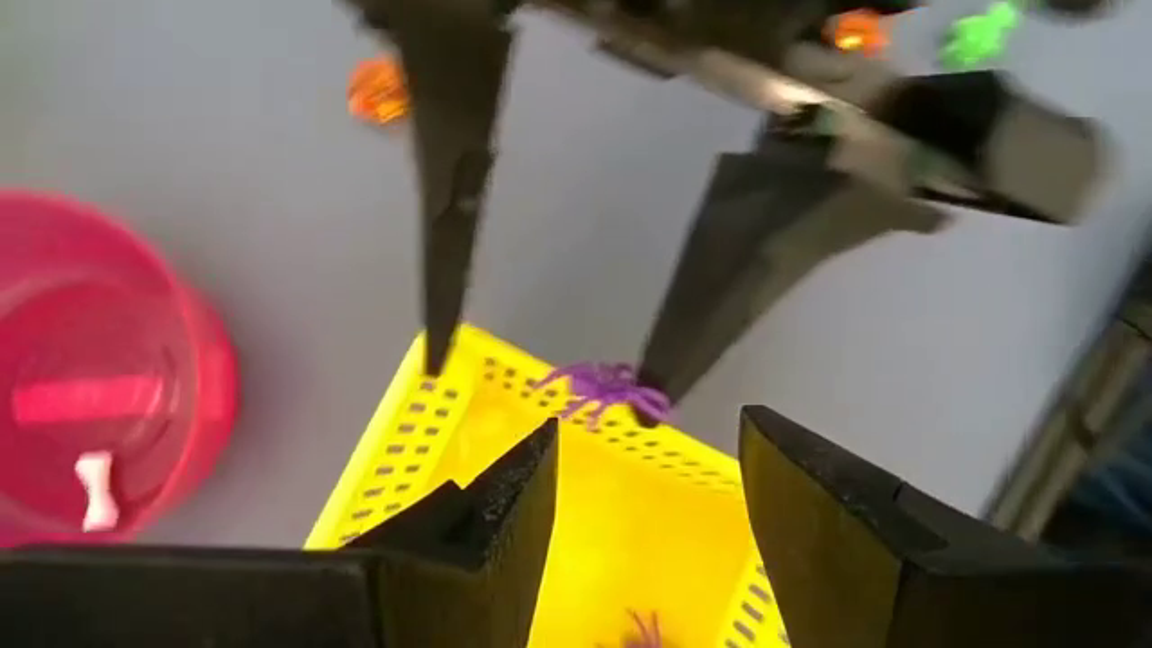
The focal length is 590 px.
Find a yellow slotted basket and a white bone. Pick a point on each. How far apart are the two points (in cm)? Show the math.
Yellow slotted basket: pixel (654, 555), depth: about 21.8 cm
White bone: pixel (94, 465), depth: about 19.7 cm
Gap across the image: about 19.7 cm
Depth gap = 21.8 - 19.7 = 2.1 cm
Distance = sqrt(gap across the image^2 + depth gap^2) = sqrt(19.7^2 + 2.1^2) = 19.8 cm
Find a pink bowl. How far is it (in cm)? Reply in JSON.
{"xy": [117, 359], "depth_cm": 20.8}
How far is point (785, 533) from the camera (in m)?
0.082
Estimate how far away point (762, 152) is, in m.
0.141
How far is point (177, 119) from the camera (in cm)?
22.2
